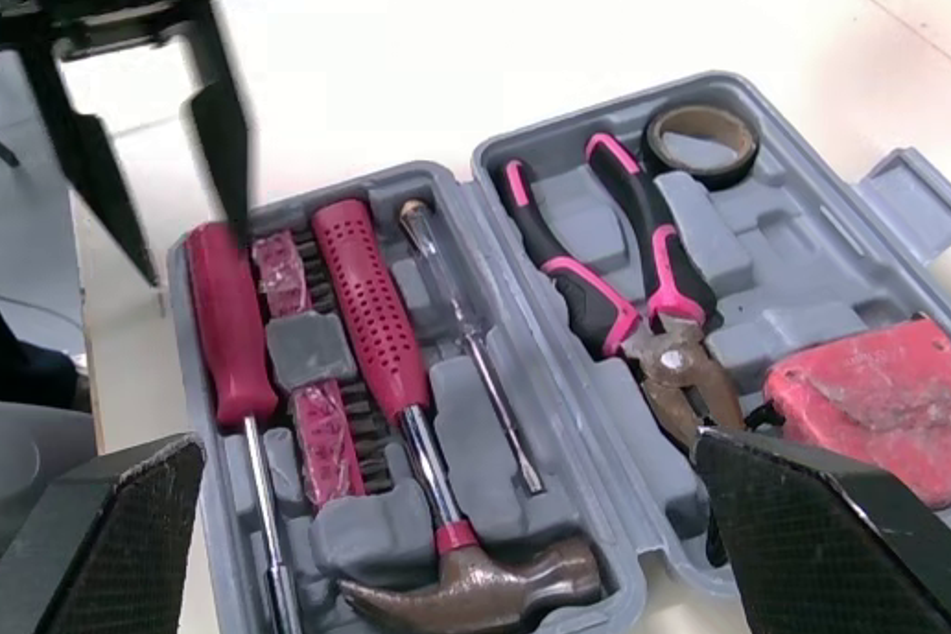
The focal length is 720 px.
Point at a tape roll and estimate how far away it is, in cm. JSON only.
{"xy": [686, 137], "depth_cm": 29.3}
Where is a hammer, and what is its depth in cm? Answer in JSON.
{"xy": [481, 598], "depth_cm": 20.9}
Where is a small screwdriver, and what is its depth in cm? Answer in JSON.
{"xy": [231, 332], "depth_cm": 26.7}
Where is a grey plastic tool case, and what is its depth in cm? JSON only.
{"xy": [813, 258], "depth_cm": 25.6}
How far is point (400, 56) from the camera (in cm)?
36.5
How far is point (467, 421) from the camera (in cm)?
24.0
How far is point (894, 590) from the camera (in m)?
0.063
